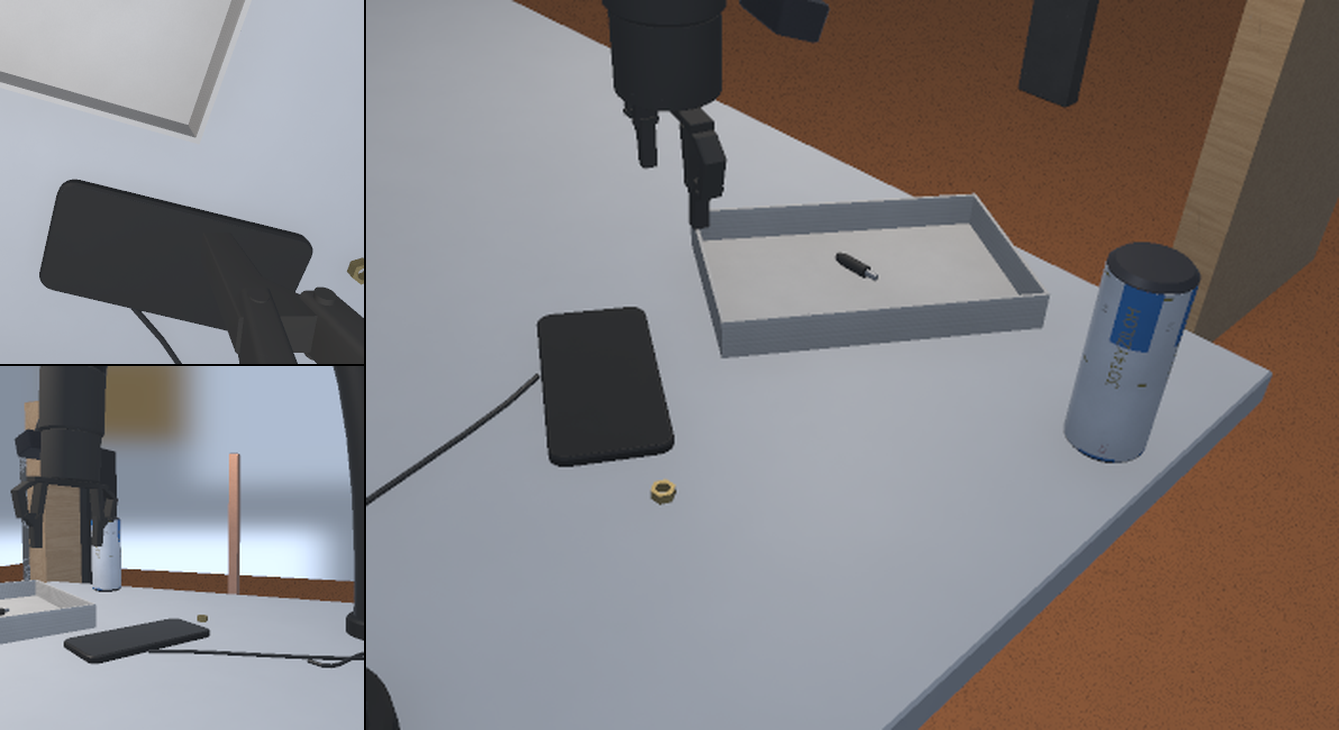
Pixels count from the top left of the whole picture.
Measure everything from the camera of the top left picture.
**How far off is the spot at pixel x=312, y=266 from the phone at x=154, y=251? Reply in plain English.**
The spot at pixel x=312, y=266 lies at a distance from the phone at x=154, y=251 of about 9.9 centimetres.

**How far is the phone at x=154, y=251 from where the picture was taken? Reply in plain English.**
The phone at x=154, y=251 lies at roughly 23.4 centimetres from the camera.

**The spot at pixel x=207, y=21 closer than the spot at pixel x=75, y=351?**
Yes

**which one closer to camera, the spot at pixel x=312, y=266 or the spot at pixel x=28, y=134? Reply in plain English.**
Of the spot at pixel x=312, y=266 and the spot at pixel x=28, y=134, the shallower in depth is the spot at pixel x=28, y=134.

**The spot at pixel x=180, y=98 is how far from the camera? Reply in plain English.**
The spot at pixel x=180, y=98 sits 20.7 centimetres from the camera.

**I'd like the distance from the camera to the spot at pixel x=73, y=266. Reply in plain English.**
The picture puts the spot at pixel x=73, y=266 at a depth of 23.1 centimetres.

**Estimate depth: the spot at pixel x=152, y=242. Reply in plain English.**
Seen from the camera, the spot at pixel x=152, y=242 lies at a depth of 23.2 centimetres.

